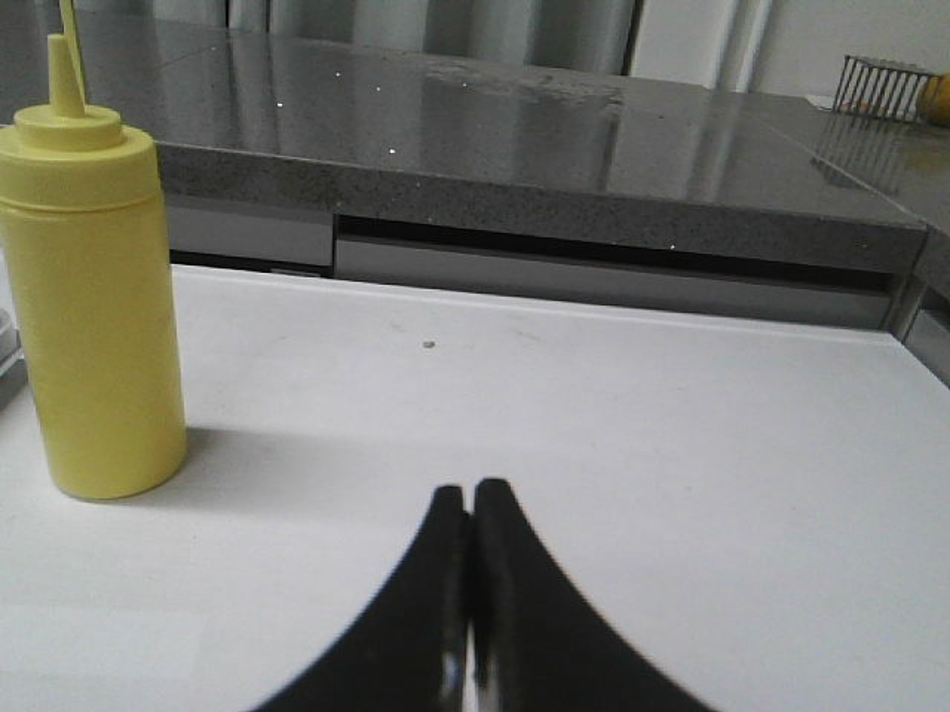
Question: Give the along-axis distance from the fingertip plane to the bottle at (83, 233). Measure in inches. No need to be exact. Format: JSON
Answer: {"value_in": 7}

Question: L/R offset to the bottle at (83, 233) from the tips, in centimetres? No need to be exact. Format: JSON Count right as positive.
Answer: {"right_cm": -15}

